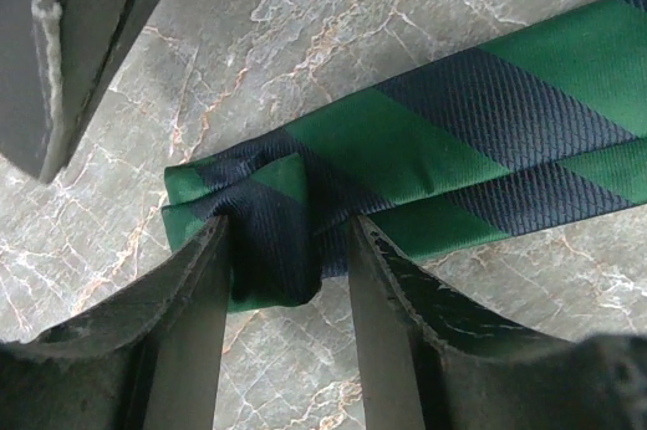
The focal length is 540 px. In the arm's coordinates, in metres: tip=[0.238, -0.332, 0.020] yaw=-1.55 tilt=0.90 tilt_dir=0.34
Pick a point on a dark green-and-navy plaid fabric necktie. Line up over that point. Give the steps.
Dark green-and-navy plaid fabric necktie: pixel (638, 102)
Spot straight below the gripper: (289, 230)
Offset right in the picture ≈ 0.083 m
Offset up in the picture ≈ 0.033 m
Picture right, in the arm's axes = (cos(yaw), sin(yaw)) = (cos(-1.55), sin(-1.55)) = (0.021, -1.000)
Picture up, in the arm's axes = (-sin(yaw), cos(yaw)) = (1.000, 0.021)
Move = offset right · picture right + offset up · picture up = 0.083 · (0.021, -1.000) + 0.033 · (1.000, 0.021) = (0.035, -0.082) m
Goal = tip + move = (0.238, -0.332) + (0.035, -0.082) = (0.273, -0.414) m
Length of the move = √(0.035² + (-0.082)²) = 0.089 m
Lined up before moving (within 0.02 m)? 0.089 ≥ 0.02, so no
